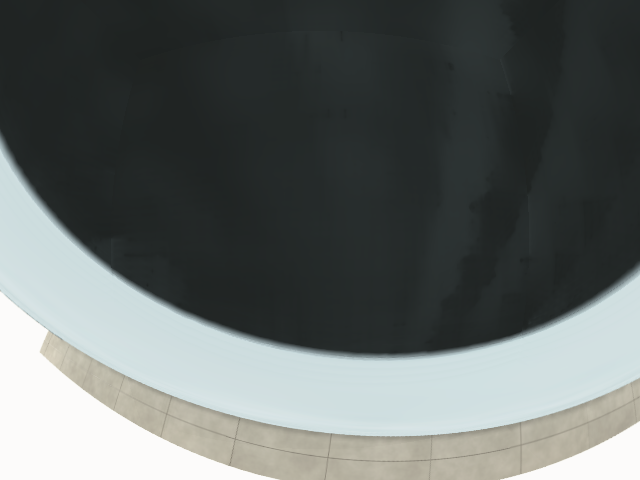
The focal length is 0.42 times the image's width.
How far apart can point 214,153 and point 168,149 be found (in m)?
0.04

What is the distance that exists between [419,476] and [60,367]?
11.632ft

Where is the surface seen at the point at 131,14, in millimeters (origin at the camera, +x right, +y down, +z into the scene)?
(-114, -137, 90)

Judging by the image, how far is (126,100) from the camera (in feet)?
0.45

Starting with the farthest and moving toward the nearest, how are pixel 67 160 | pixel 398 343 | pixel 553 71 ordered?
pixel 398 343
pixel 67 160
pixel 553 71

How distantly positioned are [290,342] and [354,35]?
43.1 cm

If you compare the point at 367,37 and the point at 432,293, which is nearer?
the point at 367,37

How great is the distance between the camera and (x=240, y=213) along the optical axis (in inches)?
8.27

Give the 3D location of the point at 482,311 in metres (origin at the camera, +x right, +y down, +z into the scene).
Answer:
(0.204, 0.090, 0.283)

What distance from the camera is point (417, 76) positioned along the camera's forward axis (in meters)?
0.12

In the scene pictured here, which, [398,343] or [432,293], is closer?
[432,293]

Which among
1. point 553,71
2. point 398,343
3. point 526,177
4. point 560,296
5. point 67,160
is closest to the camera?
point 553,71

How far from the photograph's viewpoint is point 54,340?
1.97 m

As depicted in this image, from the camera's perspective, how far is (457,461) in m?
1.00

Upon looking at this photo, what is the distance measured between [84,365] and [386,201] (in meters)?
3.17

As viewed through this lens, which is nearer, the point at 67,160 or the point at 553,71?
the point at 553,71

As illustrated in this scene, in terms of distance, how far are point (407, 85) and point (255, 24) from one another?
8.7 cm

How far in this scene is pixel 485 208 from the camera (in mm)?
171

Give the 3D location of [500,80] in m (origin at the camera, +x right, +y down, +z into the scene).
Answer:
(0.099, -0.087, 0.104)

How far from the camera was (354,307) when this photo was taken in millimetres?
303

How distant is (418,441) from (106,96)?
1.78 metres

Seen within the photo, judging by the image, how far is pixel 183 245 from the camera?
0.842 feet

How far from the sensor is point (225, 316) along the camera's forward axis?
0.39 m
